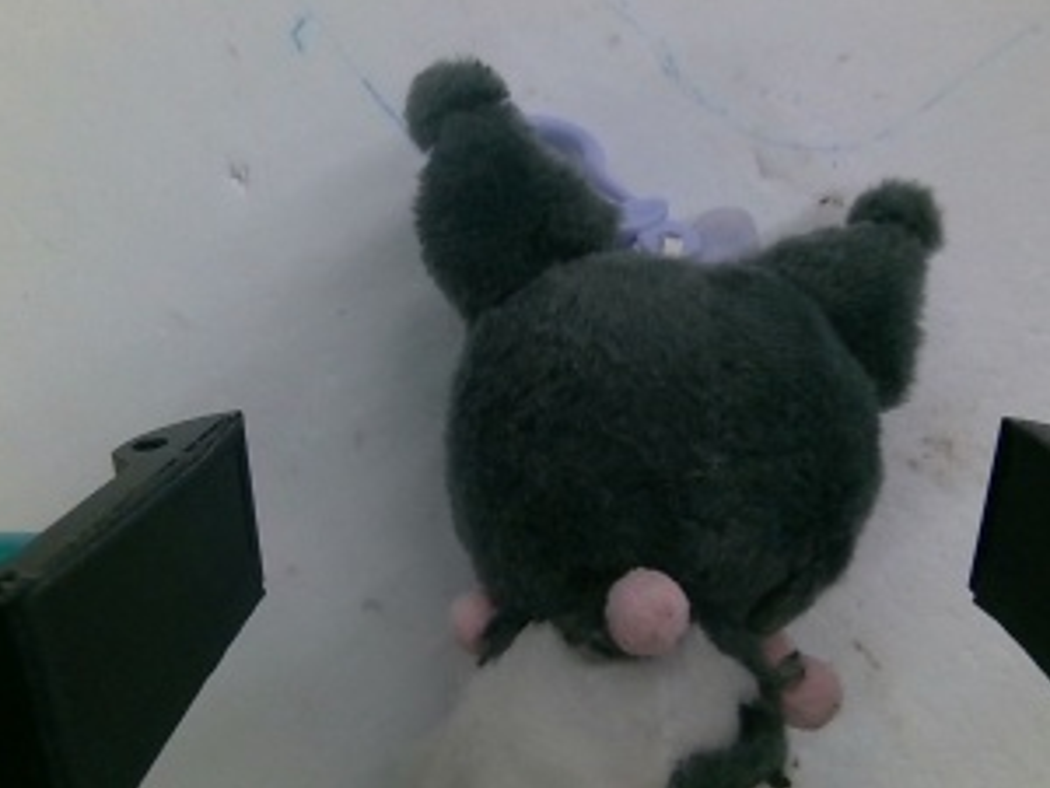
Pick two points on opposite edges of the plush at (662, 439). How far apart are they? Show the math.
Physical size ≈ 5.9 cm
Opposite edges: (446, 439), (876, 439)
Apparent size = 876 − 446 = 430 px
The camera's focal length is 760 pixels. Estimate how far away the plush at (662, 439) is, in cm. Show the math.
Depth = focal length × physical size ÷ apparent size = 760 × 5.9 ÷ 430 = 10.4 cm
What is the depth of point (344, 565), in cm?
14.3
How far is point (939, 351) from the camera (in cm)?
15.3
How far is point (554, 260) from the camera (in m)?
0.11
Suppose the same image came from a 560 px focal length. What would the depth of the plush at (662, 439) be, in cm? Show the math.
Depth = focal length × physical size ÷ apparent size = 560 × 5.9 ÷ 430 = 7.7 cm
